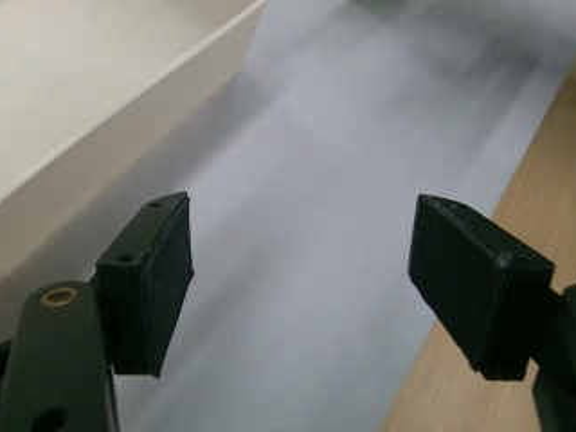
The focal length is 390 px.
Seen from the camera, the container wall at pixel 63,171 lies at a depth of 11.5 cm.
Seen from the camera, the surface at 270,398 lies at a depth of 14.2 cm.
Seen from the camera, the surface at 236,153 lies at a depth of 18.6 cm.
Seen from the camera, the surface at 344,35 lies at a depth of 25.1 cm.
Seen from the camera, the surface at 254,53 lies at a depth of 22.0 cm.
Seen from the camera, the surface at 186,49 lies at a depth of 20.4 cm.
